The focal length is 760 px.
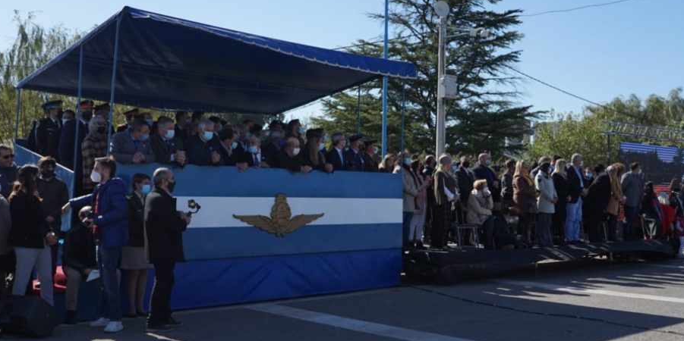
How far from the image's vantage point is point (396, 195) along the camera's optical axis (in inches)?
494

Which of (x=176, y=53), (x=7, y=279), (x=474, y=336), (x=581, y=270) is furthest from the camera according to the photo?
(x=581, y=270)

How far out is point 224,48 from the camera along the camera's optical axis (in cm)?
1163

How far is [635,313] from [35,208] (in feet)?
23.5

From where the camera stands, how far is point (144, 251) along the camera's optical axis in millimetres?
9050

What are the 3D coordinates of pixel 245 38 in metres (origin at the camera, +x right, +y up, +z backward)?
(-1.26, 1.74, -9.97)

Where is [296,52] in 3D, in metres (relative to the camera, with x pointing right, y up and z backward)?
(-0.62, 1.60, -10.32)

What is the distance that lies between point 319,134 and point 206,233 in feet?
8.36

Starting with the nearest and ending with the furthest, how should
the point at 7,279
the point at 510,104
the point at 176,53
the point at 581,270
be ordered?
the point at 7,279
the point at 176,53
the point at 581,270
the point at 510,104

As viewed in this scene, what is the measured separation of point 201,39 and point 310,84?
3.51 meters

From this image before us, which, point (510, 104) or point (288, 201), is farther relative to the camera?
point (510, 104)

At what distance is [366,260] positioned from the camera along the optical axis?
39.3 ft

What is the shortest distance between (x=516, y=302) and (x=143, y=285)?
4.95m

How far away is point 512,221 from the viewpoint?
47.4 feet

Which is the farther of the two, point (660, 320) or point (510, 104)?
point (510, 104)

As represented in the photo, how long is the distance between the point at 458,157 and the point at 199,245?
1098 inches

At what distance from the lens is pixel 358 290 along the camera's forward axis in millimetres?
11796

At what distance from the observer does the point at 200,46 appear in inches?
455

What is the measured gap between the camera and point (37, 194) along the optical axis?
8.69 meters

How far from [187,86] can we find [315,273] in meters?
5.00

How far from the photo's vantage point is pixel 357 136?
41.3 ft

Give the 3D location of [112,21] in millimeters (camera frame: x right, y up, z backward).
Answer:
(-2830, 1844, -9451)

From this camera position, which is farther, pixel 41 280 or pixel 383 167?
pixel 383 167
